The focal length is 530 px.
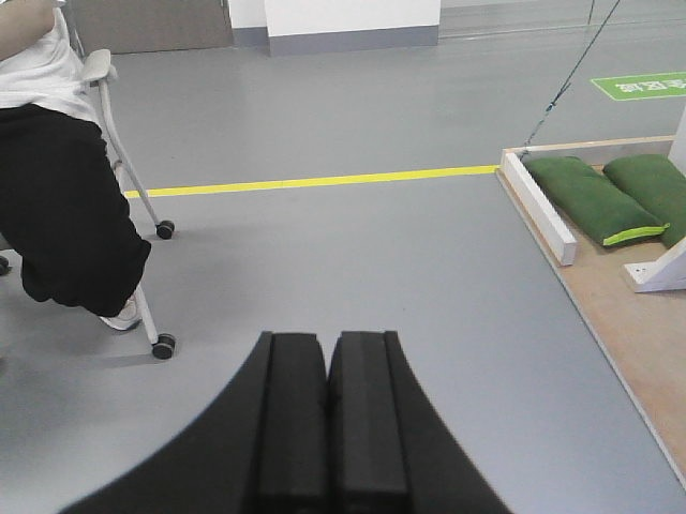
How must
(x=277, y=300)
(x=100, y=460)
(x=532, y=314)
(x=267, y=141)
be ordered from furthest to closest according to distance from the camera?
(x=267, y=141)
(x=277, y=300)
(x=532, y=314)
(x=100, y=460)

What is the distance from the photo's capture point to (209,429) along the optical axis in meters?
0.094

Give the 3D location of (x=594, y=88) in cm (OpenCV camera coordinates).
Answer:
(122.2, -67.9, 248.2)

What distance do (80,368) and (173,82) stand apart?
1.987 m

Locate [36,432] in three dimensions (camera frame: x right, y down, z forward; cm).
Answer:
(-63.0, 42.5, 116.2)

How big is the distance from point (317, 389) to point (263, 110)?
2512mm

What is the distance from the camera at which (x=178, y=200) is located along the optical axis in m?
1.899

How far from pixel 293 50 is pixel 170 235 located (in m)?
1.821

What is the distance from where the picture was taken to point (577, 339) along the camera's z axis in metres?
1.263

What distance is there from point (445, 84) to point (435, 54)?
44.5cm

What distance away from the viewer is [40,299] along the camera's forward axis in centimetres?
100.3

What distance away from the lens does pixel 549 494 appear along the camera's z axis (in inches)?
38.55

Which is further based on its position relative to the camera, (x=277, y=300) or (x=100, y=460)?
(x=277, y=300)

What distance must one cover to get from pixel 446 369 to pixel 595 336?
0.366 meters

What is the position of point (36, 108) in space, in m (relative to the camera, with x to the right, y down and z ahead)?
(-0.565, -0.245, 1.041)

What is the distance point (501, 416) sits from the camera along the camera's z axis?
43.82 inches

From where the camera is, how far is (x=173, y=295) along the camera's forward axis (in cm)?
149.4

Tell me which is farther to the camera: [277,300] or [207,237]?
[207,237]

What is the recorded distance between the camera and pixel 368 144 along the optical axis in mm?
2175

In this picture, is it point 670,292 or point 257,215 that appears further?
point 257,215

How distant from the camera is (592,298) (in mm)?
1347

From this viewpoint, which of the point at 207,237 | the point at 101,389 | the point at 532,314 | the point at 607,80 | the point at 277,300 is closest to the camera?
the point at 101,389

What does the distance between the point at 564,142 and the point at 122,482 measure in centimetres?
225.8
